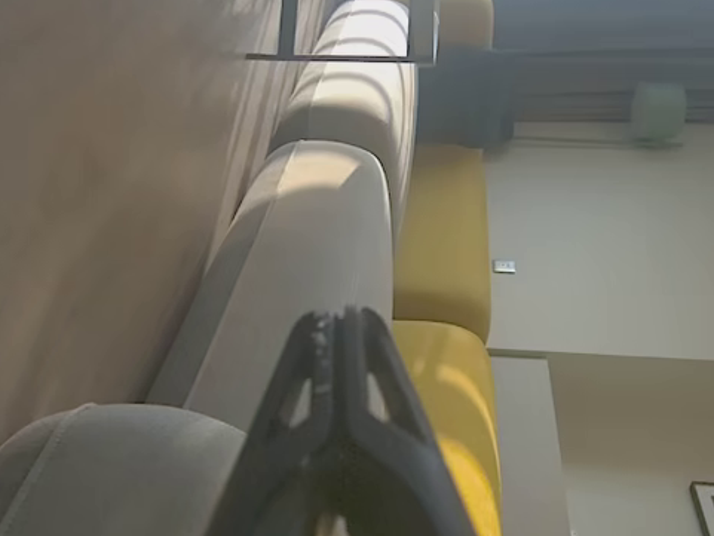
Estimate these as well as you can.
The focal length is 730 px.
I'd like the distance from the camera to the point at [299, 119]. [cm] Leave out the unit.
195.0

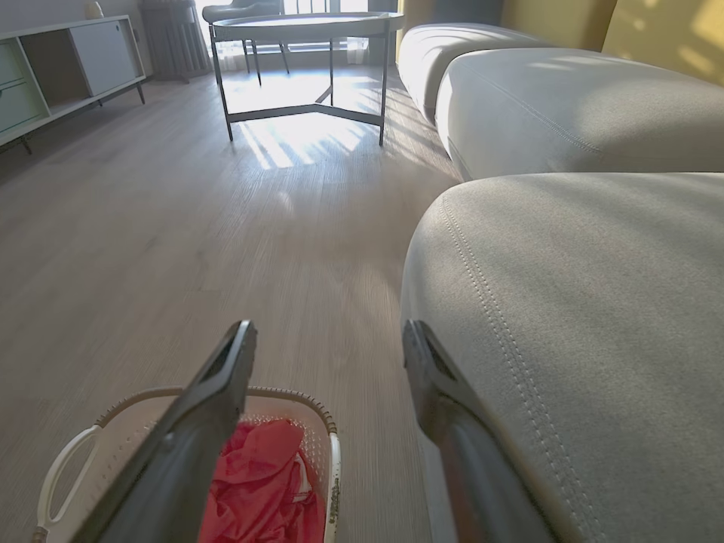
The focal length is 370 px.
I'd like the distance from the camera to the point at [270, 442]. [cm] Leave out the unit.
42.2

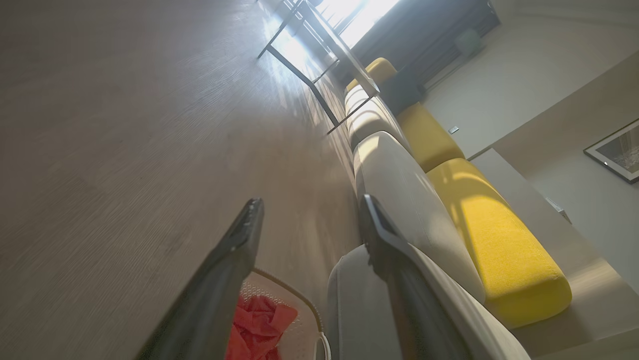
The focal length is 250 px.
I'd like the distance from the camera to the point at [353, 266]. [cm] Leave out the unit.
73.4

